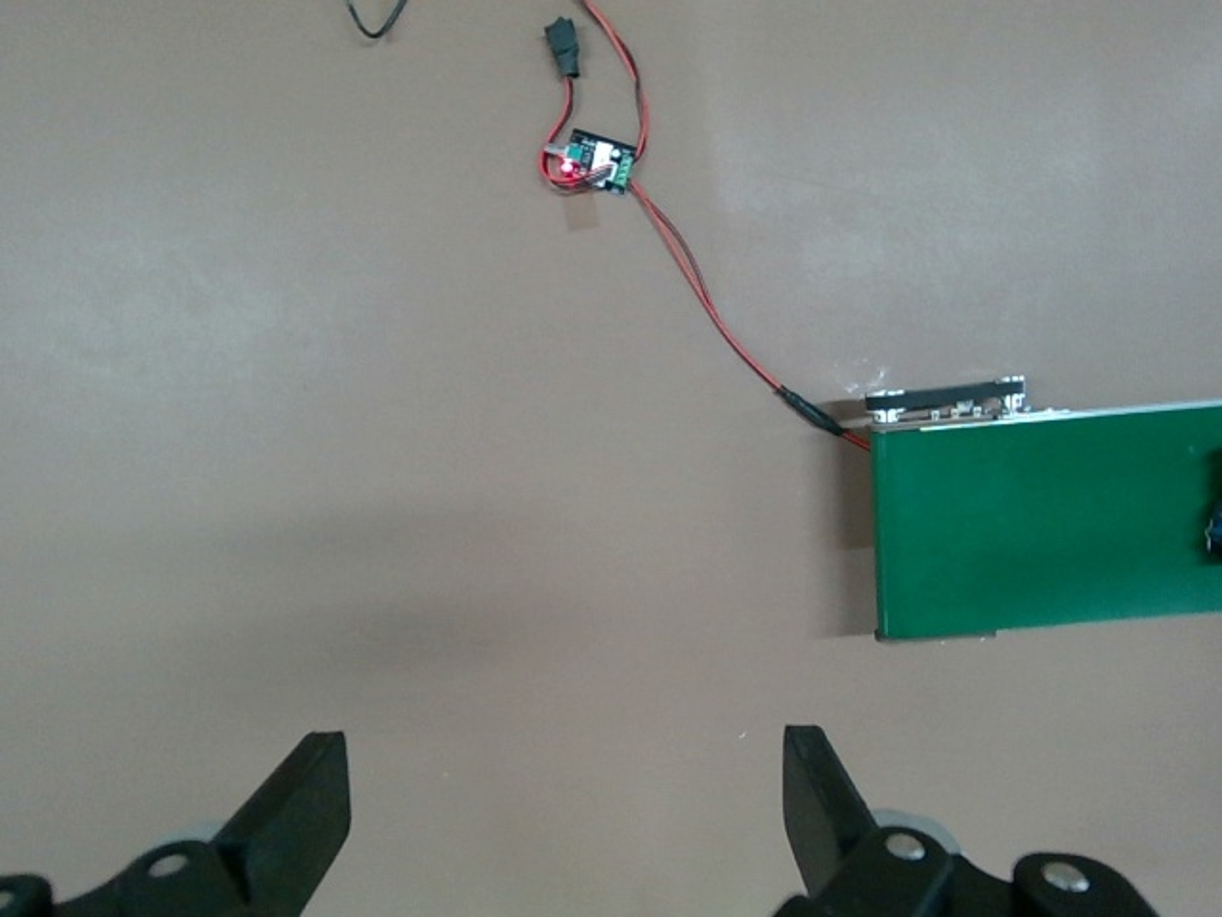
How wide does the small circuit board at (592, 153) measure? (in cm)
3.5 cm
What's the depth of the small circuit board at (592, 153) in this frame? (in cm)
53.7 cm
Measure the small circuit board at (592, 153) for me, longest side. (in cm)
5.1 cm
